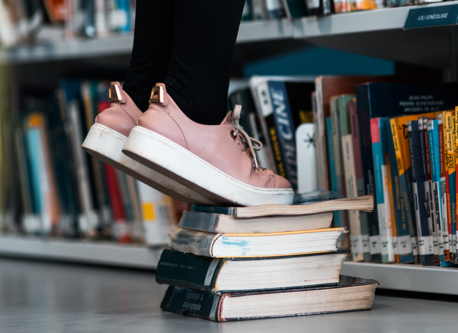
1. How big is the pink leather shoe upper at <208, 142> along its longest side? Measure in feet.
0.8 ft
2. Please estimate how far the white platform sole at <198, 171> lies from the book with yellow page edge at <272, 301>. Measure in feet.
0.7 ft
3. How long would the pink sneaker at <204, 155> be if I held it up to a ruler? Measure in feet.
0.8 ft
